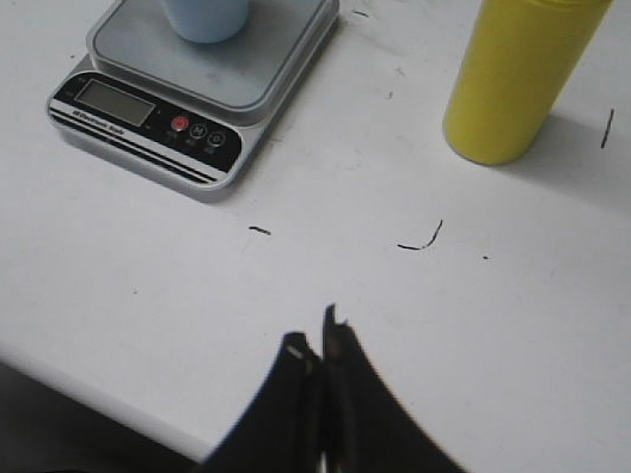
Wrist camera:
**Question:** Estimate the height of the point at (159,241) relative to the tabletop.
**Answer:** about 0.0 inches

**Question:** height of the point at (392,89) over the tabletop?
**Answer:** about 0.0 inches

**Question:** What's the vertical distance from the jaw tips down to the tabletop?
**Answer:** about 9.1 inches

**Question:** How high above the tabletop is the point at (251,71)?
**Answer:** about 1.5 inches

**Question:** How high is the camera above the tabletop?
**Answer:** about 13.7 inches

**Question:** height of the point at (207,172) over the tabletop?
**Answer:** about 0.8 inches

